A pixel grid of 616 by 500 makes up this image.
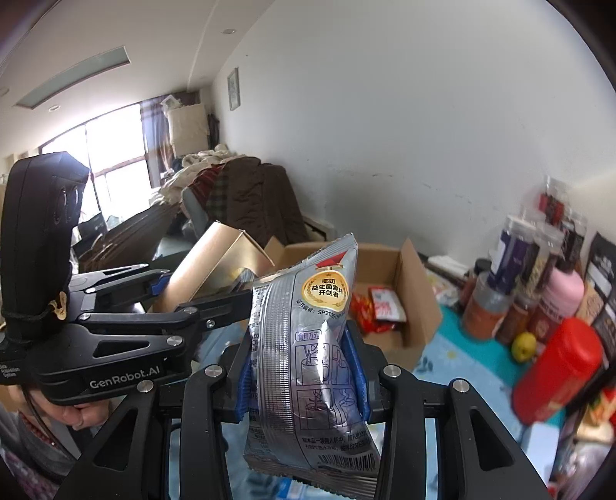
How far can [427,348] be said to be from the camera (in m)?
0.34

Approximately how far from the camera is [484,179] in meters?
0.40

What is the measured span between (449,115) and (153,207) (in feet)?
4.58

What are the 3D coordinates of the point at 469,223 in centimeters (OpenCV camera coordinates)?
(41.1, -9.8, 47.9)

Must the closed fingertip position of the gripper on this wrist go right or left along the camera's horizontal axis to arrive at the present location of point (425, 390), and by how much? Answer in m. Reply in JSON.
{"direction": "right", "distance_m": 0.041}

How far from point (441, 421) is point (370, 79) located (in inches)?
32.62

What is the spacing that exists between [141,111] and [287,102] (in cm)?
284.6

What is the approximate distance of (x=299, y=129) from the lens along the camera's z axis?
1005mm

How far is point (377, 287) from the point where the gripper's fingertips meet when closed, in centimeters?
37.3

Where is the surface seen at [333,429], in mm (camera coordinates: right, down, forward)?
(10, 57, 66)

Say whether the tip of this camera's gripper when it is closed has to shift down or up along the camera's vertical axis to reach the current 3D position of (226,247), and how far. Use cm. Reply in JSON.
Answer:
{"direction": "up", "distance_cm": 4.5}

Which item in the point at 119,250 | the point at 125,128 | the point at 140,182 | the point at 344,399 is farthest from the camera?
the point at 140,182

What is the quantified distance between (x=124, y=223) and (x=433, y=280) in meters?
1.30

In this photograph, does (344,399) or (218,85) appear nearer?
(344,399)

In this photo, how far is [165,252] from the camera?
4.663 feet

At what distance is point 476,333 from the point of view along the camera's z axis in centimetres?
32.2

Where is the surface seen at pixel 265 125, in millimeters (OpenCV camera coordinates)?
(-244, -867, 1310)

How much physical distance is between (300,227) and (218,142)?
7.434 feet

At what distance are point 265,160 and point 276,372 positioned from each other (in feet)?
5.21

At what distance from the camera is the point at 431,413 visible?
6.0 cm

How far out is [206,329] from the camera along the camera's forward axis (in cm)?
11.1

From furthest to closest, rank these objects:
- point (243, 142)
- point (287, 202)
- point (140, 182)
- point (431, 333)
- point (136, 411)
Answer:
point (140, 182)
point (243, 142)
point (287, 202)
point (431, 333)
point (136, 411)

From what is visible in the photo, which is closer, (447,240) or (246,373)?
(246,373)

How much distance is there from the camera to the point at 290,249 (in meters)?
0.48

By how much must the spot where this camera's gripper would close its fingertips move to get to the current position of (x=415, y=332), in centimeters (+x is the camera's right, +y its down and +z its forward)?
(16.0, 6.4, 17.6)

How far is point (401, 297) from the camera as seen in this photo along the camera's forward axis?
0.41m

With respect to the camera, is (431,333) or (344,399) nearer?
(344,399)
